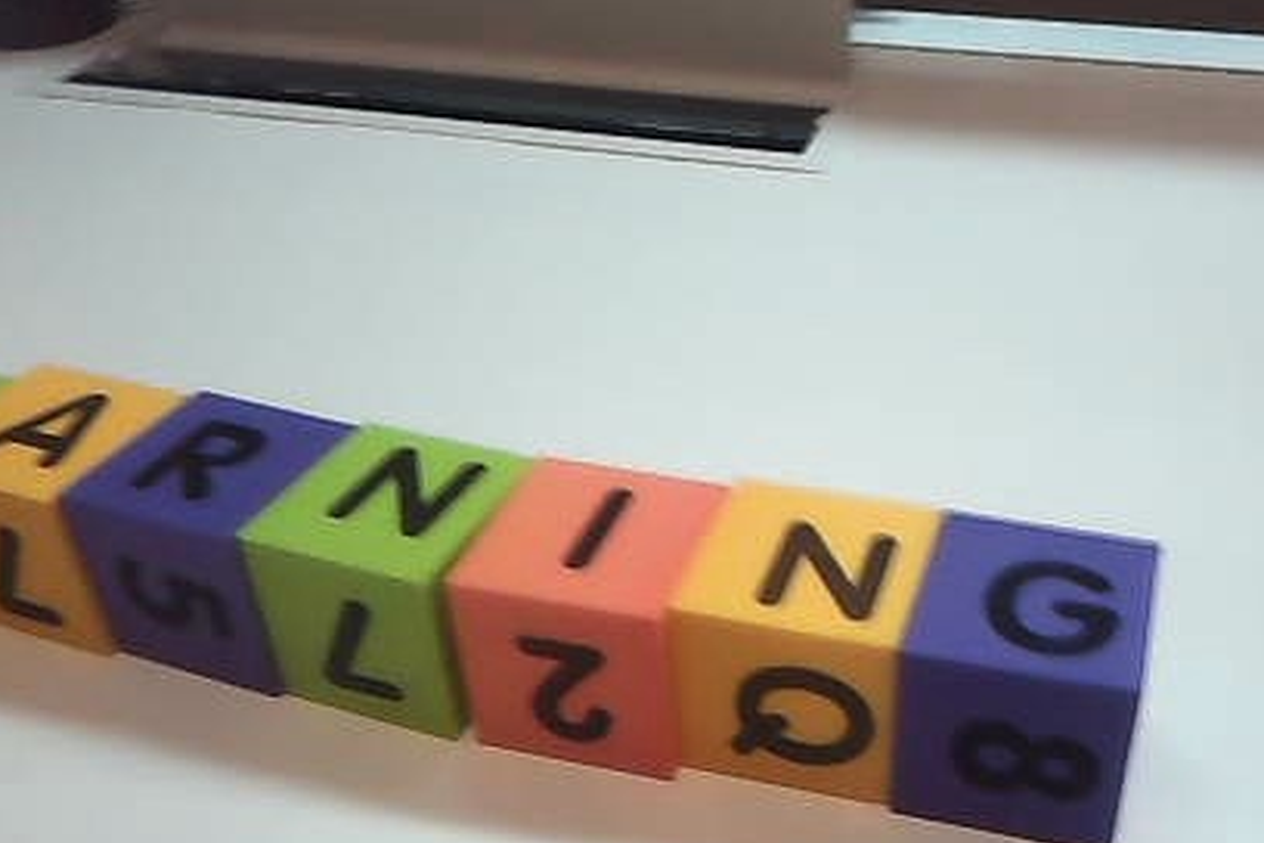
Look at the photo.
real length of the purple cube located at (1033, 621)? It's about 0.07 m long.
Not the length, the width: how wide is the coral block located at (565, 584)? Around 0.05 m, I'd say.
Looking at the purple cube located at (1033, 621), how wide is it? Just about 0.05 m.
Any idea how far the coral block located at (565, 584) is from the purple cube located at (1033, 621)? About 0.10 m, straight-line.
